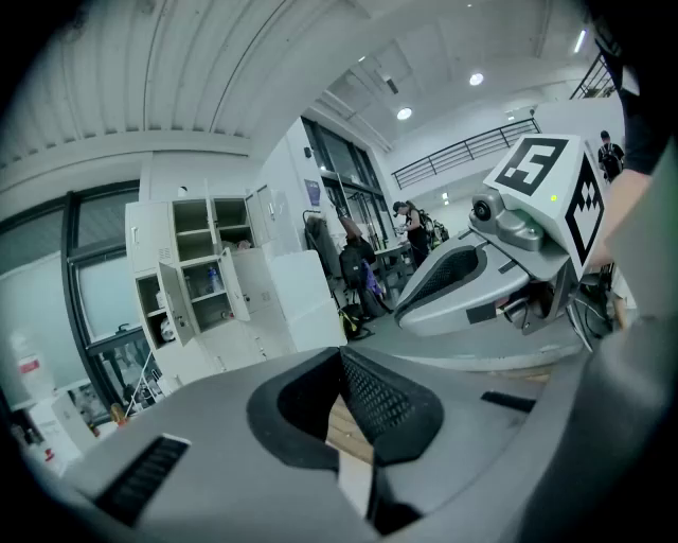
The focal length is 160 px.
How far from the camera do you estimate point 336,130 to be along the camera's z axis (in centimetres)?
393.4

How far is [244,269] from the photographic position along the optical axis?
1073 mm

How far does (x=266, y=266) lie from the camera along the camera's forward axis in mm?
1203

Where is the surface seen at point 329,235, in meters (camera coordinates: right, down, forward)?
(-0.104, -0.401, 1.813)

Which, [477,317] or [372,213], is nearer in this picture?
[477,317]

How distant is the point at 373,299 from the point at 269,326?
4.283 ft

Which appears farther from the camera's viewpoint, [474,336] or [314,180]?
[314,180]

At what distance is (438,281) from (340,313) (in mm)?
1514

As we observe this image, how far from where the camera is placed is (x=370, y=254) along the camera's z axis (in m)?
2.13

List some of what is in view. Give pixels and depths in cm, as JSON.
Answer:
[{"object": "cabinet", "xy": [196, 277], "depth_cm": 100.5}]

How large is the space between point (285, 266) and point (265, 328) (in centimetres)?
51.1

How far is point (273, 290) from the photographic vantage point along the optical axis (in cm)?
122.0

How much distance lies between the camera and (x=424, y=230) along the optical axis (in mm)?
2251

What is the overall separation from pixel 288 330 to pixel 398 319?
4.227 feet

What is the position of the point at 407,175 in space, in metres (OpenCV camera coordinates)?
(2.717, -3.801, 5.560)

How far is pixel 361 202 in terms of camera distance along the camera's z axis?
4.17 meters

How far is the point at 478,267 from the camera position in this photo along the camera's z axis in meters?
0.10
